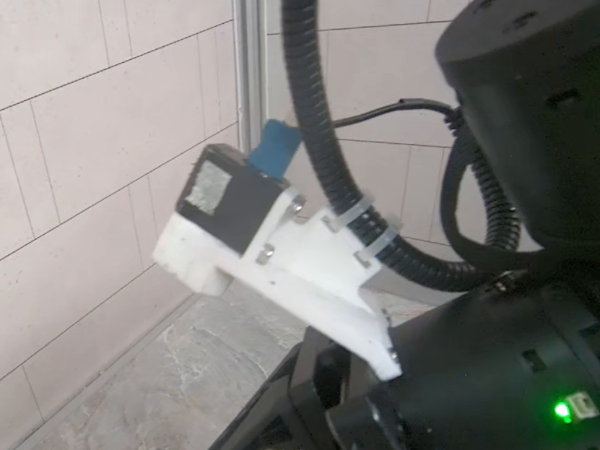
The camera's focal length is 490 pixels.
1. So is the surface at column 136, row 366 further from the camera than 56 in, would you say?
no
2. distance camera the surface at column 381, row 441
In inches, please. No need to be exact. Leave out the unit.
6
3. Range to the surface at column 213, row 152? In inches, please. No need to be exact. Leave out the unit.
7
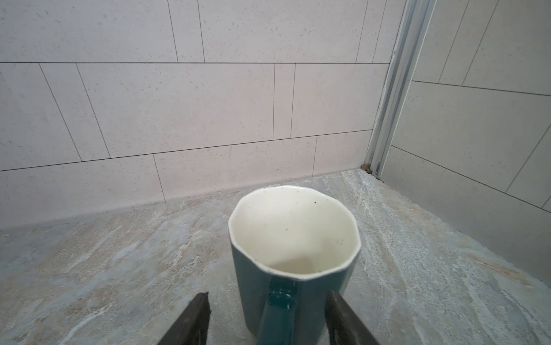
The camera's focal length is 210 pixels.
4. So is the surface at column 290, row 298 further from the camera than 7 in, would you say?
no
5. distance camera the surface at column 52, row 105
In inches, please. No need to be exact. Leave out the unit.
10
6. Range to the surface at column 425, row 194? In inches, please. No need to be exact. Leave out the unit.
17
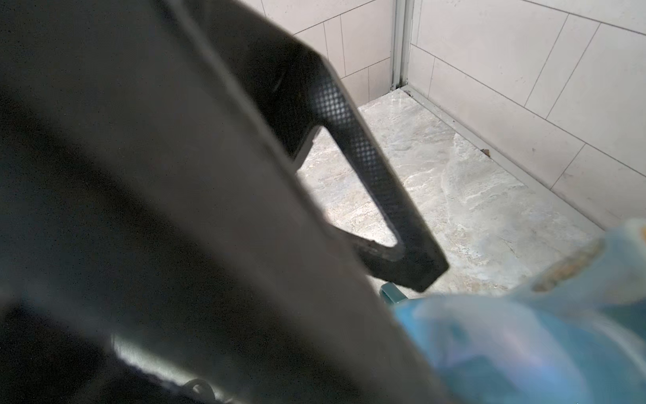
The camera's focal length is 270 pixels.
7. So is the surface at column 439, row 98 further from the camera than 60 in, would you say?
no
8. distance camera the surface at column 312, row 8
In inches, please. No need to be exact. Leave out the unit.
21
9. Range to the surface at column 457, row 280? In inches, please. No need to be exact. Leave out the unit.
15
